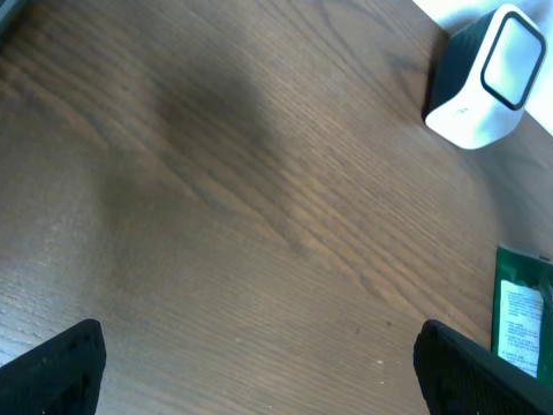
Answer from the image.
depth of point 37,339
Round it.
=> 22 cm.
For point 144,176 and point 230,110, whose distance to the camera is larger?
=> Point 230,110.
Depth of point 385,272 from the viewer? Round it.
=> 37 cm.
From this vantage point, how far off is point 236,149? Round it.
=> 31 cm.
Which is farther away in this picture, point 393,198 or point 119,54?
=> Point 393,198.
